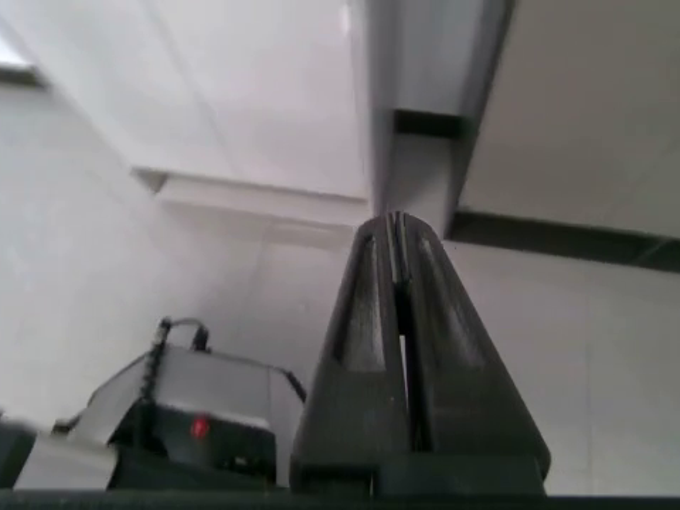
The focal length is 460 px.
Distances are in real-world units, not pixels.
Query: Please determine how far apart the spot at pixel (652,308) and the spot at pixel (24,98) are.
Result: 1670 mm
Query: what's the real distance the spot at pixel (53,384) to the spot at pixel (254,332)
Result: 458 mm
Query: What's the distance from my viewpoint to the spot at pixel (2,211)?
Result: 1196 mm
Query: Distance of the spot at pixel (2,211) relative to the spot at pixel (75,268)?
Result: 268 mm
Query: How far from the camera would you say the spot at pixel (254,332) is?
Result: 1063 mm
Query: What's the distance from my viewpoint to the spot at pixel (652,308)?
Result: 991 mm
